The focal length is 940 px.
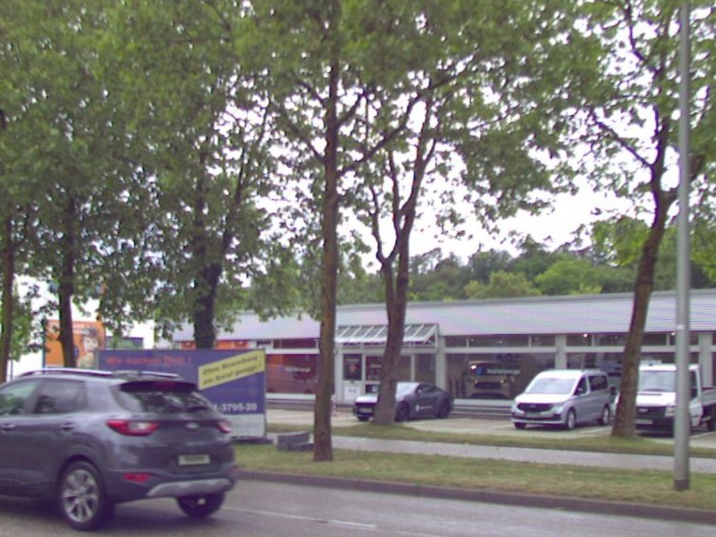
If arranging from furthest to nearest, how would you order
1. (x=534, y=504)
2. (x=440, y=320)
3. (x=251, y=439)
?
(x=440, y=320), (x=534, y=504), (x=251, y=439)

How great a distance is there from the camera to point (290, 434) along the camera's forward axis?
8268 mm

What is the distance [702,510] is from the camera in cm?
1076

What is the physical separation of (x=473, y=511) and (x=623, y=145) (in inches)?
521

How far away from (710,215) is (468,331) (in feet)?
53.2

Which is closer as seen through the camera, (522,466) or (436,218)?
(522,466)

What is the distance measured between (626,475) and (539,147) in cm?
531

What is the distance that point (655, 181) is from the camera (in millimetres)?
21721

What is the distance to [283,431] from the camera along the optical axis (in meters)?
8.23

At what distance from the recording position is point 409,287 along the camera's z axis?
2216cm

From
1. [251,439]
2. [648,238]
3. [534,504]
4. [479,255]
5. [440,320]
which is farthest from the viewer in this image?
[440,320]

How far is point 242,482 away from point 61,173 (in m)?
11.6

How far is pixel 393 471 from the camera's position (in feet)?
48.4

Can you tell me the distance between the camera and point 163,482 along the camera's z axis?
7629 millimetres

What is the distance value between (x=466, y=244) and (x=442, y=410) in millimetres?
10326

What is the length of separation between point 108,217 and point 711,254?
15709 mm

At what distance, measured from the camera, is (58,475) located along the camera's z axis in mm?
8446

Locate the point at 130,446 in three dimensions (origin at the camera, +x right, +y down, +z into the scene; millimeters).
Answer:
(-2010, 1526, 8041)

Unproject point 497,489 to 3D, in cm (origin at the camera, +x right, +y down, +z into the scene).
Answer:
(183, 285, 1240)

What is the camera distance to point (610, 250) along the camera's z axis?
23702 millimetres

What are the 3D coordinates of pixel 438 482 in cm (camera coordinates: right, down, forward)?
(112, 292, 1313)

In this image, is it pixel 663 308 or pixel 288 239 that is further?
pixel 663 308

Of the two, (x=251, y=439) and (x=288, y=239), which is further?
(x=288, y=239)
